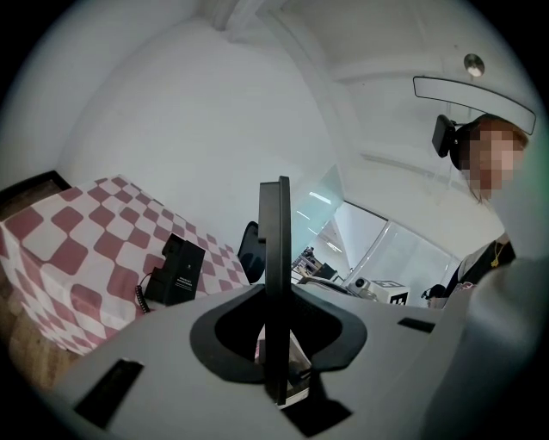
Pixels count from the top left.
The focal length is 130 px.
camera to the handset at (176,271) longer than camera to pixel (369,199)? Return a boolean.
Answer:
False
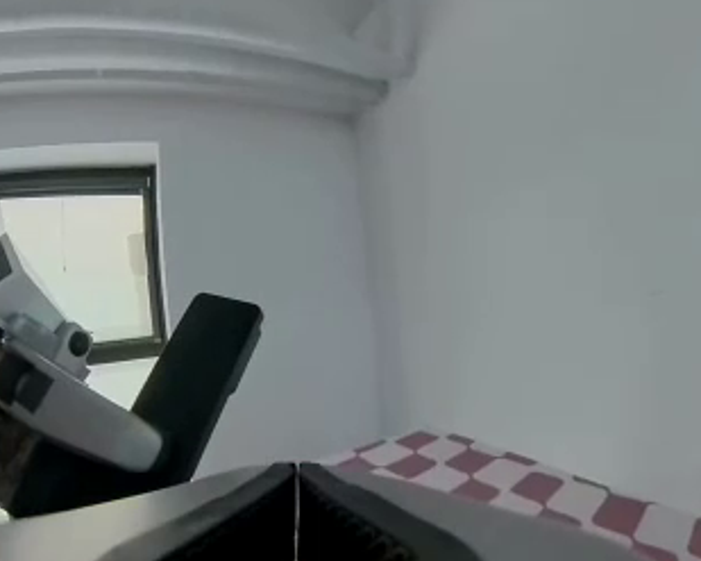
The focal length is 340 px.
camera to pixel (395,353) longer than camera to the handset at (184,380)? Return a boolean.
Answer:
True
